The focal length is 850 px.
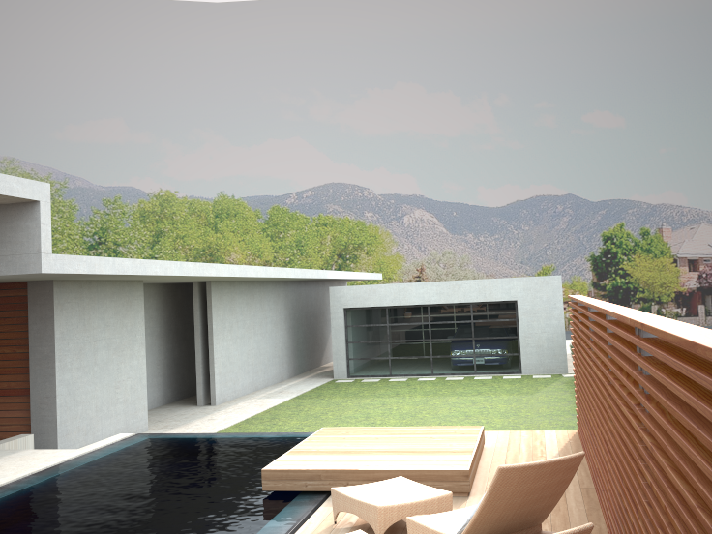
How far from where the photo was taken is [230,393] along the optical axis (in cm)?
2145

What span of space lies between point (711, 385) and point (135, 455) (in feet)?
31.3

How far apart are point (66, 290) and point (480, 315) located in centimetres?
1414

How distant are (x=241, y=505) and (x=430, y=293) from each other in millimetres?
17773

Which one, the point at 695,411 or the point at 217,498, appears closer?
the point at 695,411

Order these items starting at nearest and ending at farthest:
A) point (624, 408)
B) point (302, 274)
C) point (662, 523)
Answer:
point (662, 523) < point (624, 408) < point (302, 274)

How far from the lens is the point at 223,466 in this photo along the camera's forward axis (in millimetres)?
9865

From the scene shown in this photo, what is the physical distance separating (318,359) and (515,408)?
43.6 ft

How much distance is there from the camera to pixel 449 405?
18828 millimetres

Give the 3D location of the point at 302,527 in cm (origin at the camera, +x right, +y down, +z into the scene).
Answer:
(-45, 216, 717)

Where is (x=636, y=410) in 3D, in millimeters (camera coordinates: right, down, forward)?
(1329, 681, 4179)

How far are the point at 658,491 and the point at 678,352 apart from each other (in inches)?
29.8

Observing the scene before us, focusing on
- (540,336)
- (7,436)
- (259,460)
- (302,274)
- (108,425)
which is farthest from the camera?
(540,336)

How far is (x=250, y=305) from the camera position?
2328 cm

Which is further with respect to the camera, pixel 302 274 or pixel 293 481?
pixel 302 274

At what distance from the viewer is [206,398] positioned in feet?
68.2

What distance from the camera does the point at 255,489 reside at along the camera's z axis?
28.5 ft

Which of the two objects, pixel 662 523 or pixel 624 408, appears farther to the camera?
pixel 624 408

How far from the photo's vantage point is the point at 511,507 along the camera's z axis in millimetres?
5612

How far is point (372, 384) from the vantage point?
24.0 m

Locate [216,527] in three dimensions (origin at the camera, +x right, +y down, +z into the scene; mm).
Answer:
(-1187, 2205, 7289)

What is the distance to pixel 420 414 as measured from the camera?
57.9 ft

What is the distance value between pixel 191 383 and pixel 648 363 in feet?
65.7
